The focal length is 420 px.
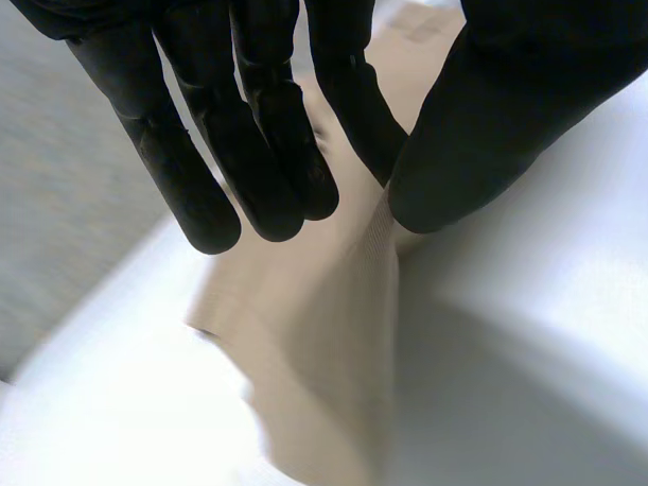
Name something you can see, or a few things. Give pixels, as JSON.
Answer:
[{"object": "cloth", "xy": [334, 328]}]

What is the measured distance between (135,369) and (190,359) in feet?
0.28

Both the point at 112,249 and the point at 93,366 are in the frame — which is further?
the point at 112,249

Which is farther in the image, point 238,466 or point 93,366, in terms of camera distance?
point 93,366

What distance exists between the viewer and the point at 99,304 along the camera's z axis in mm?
607

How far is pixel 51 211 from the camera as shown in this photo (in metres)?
0.64

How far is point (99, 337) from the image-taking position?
49.7 centimetres

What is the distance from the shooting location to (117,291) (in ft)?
1.95

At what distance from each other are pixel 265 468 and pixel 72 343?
461mm

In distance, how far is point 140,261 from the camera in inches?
24.51

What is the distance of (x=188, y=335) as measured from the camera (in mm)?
361

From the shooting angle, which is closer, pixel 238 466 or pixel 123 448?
pixel 238 466

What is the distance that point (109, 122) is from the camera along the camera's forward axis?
642 millimetres

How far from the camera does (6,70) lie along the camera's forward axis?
0.57 metres

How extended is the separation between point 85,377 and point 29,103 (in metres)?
0.41

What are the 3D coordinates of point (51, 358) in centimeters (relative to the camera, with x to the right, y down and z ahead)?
(-38.3, 16.2, 57.8)

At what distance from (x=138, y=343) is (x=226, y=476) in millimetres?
232

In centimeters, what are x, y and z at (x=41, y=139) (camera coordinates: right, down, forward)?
(-41.6, -15.2, 60.8)
